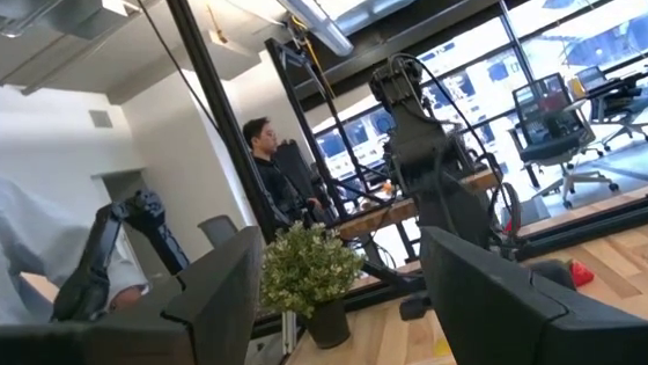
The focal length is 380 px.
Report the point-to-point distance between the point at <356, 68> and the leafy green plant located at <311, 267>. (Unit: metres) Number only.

4.09

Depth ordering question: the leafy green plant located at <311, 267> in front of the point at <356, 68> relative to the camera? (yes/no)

Yes

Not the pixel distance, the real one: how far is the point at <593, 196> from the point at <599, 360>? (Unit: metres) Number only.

4.12

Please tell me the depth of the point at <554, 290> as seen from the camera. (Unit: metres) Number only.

0.07

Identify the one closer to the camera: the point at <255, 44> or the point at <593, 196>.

point at <593, 196>

